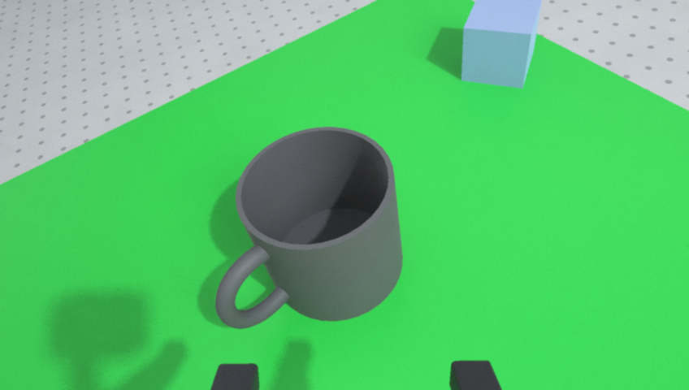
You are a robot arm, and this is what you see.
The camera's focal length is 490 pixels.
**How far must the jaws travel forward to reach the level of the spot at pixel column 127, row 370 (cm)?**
It's 13.0 cm.

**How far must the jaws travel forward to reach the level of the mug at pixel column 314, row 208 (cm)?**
It's 20.4 cm.

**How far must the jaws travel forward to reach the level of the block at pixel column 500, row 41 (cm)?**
It's 28.1 cm.

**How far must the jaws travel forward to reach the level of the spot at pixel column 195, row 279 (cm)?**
It's 17.9 cm.

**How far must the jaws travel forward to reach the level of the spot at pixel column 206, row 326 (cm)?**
It's 14.8 cm.

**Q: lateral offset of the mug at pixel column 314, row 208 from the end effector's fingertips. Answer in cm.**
Probably 2.0 cm to the left.

